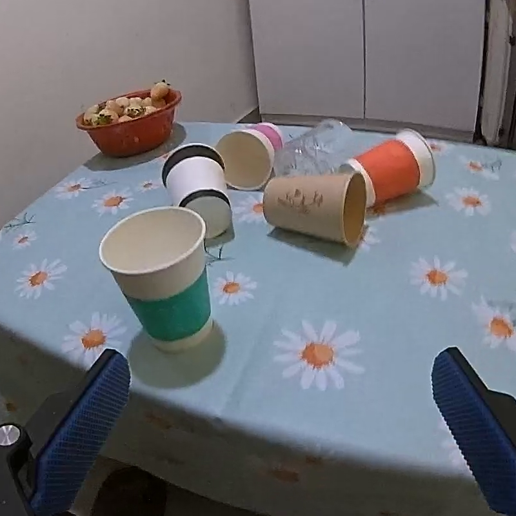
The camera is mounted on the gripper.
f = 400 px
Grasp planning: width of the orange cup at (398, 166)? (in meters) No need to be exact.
0.06m.

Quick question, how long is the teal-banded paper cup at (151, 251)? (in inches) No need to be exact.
4in.

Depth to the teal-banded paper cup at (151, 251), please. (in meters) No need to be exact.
0.29m.

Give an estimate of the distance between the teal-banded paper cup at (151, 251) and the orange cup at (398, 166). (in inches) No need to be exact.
10in.

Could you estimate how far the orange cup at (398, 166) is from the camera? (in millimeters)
400mm.

